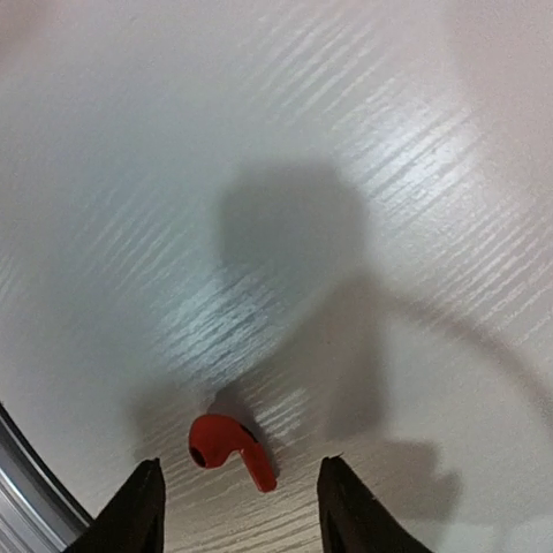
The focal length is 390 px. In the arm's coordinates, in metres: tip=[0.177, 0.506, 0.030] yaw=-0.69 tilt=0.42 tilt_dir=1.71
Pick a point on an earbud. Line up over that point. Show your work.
Earbud: at (216, 434)
Going straight down, the gripper lands at: (253, 455)
Offset right in the image: about -0.009 m
Offset up in the image: about 0.008 m
Image right, in the arm's axes = (cos(yaw), sin(yaw)) = (cos(-0.69), sin(-0.69)) = (0.771, -0.637)
Image up, in the arm's axes = (-sin(yaw), cos(yaw)) = (0.637, 0.771)
Move = offset right * image right + offset up * image up = -0.009 * (0.771, -0.637) + 0.008 * (0.637, 0.771) = (-0.002, 0.012) m
Goal = tip + move = (0.177, 0.506) + (-0.002, 0.012) = (0.175, 0.518) m
Length of the move = sqrt((-0.002)^2 + 0.012^2) = 0.012 m
Lined up before the move (within 0.02 m)? 0.012 < 0.02, so yes
